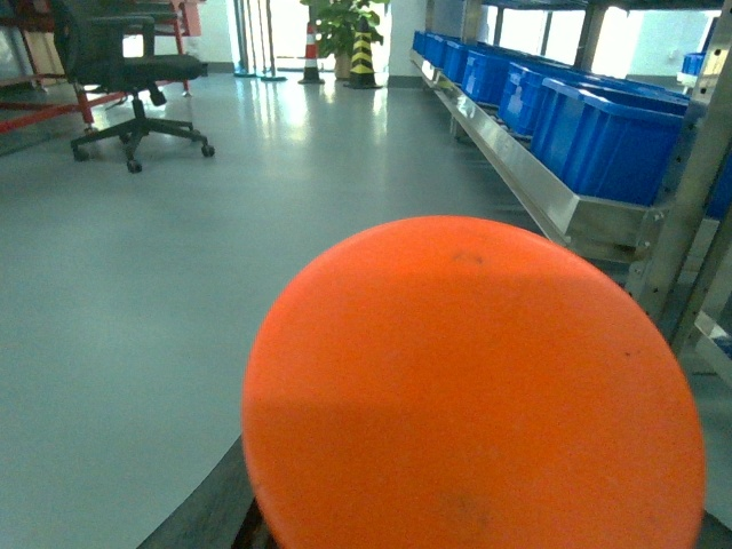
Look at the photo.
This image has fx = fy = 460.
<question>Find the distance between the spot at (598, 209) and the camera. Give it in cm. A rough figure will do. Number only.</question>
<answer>80</answer>
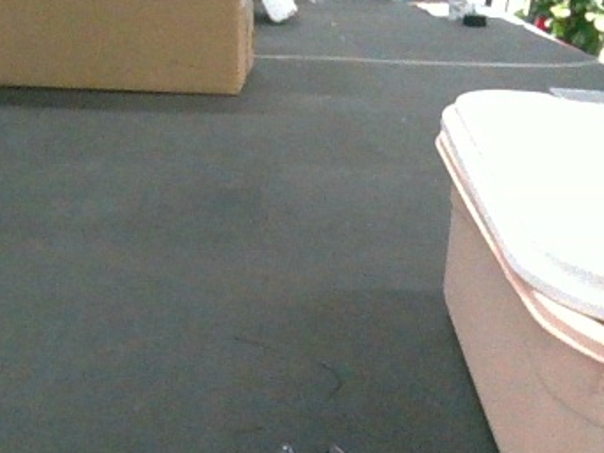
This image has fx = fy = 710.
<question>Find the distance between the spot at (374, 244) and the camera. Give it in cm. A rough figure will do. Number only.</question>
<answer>71</answer>
